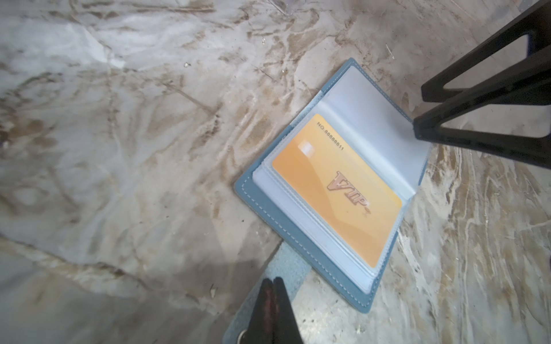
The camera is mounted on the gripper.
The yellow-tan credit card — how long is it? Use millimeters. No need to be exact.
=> Looks like 86 mm.
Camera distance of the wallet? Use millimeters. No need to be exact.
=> The wallet sits about 122 mm away.
